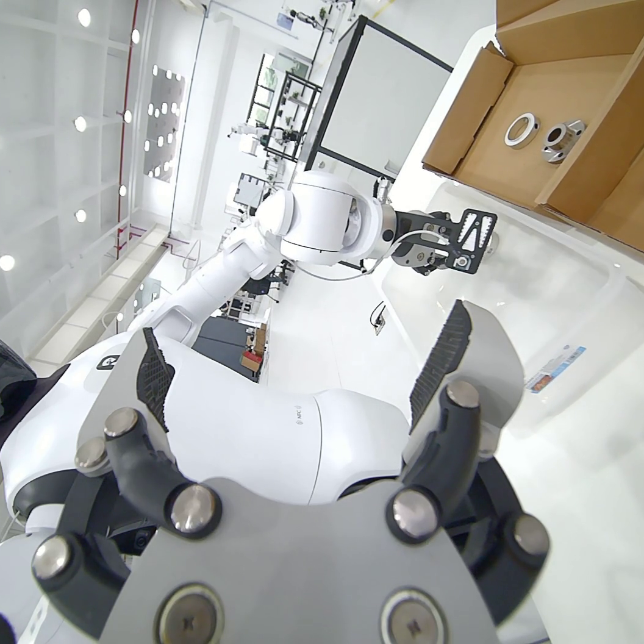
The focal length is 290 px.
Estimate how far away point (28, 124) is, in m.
4.068
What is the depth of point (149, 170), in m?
6.519
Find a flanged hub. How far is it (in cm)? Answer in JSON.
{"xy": [560, 141], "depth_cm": 33.6}
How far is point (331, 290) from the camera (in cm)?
332.3
